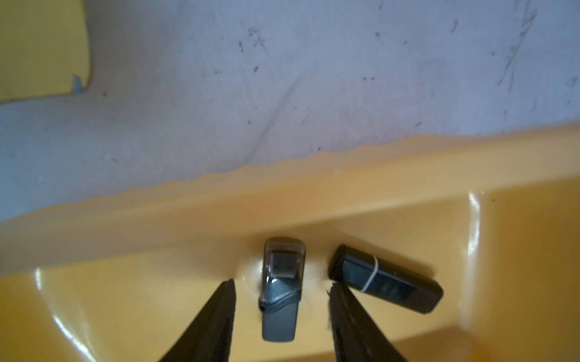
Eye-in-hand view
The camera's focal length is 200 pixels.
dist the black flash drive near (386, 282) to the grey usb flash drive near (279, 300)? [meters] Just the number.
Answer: 0.051
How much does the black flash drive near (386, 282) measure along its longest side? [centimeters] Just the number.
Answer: 5.6
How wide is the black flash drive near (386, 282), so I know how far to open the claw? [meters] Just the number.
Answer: 0.017
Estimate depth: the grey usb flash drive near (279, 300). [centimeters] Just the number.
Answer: 9.8
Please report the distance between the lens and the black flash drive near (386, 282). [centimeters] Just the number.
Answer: 9.4
